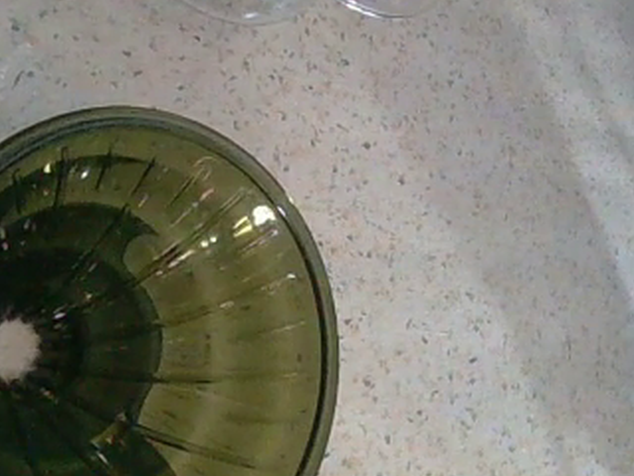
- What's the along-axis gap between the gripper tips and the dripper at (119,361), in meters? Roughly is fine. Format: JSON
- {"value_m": 0.10}
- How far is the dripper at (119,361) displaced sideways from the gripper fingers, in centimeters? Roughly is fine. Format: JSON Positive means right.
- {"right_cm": -4}
